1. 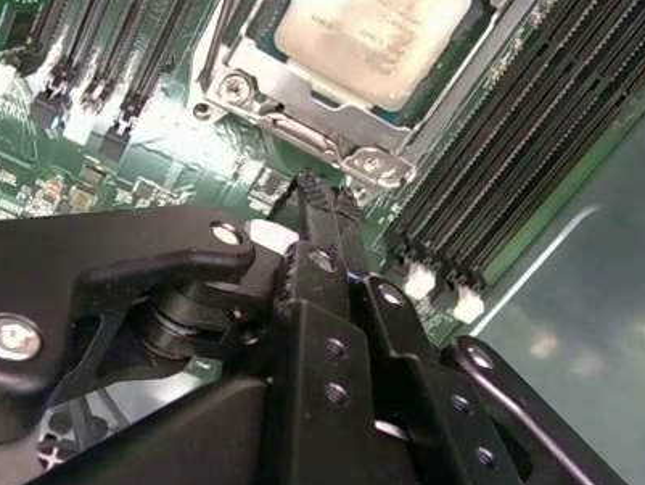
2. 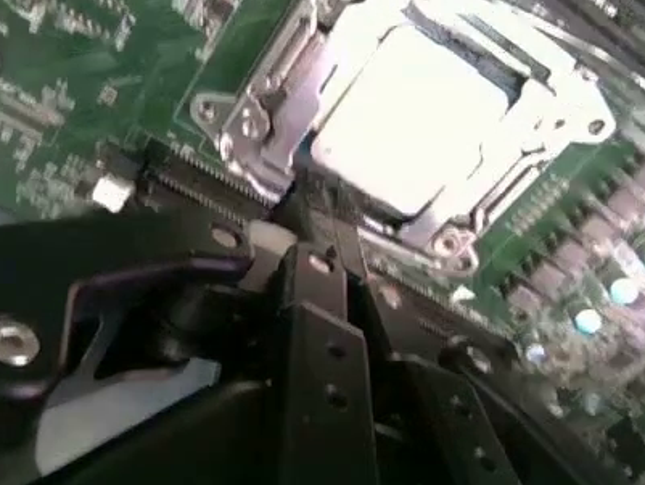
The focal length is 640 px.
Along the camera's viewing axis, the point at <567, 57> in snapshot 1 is 191 millimetres out.
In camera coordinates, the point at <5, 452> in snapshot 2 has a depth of 67 millimetres.
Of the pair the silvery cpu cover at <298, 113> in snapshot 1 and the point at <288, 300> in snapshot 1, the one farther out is the silvery cpu cover at <298, 113> in snapshot 1.
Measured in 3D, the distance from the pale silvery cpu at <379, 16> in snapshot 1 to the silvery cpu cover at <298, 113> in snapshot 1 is 34 millimetres.
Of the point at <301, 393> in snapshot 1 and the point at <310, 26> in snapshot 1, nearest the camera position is the point at <301, 393> in snapshot 1.
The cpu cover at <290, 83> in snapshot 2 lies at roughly 169 millimetres from the camera.
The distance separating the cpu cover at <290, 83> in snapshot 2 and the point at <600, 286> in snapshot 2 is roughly 122 millimetres.
